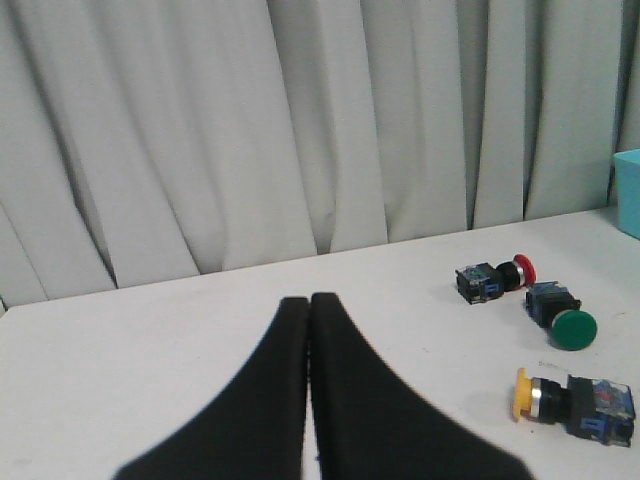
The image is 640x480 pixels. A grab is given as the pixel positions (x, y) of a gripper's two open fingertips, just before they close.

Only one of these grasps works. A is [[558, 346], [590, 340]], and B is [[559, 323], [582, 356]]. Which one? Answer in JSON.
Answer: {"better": "B", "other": "too_narrow"}

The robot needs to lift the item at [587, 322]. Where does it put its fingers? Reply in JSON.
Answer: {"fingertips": [[531, 342], [614, 338]]}

